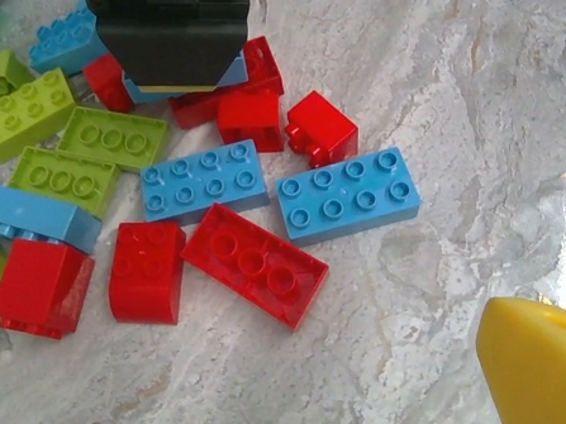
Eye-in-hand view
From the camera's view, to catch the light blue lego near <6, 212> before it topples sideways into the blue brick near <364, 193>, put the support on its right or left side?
right
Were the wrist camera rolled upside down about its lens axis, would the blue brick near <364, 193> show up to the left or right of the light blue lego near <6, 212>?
left
